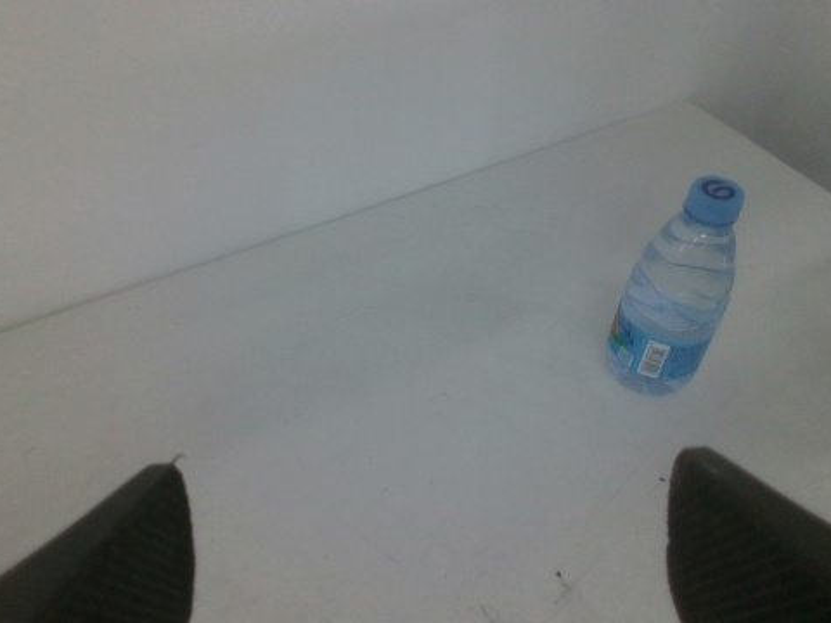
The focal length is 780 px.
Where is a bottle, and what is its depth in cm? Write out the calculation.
Pixel: (672, 305)
Edge pixels: (634, 266), (725, 302)
Apparent span = sqrt((725 - 634)**2 + (302 - 266)**2) = 98 px
Real span ~ 6.1 cm
Depth = focal length * real span / apparent span = 780 * 6.1 / 98 = 48.6 cm
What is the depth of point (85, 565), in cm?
8.5
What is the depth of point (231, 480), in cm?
50.2
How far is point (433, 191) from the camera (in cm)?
71.8
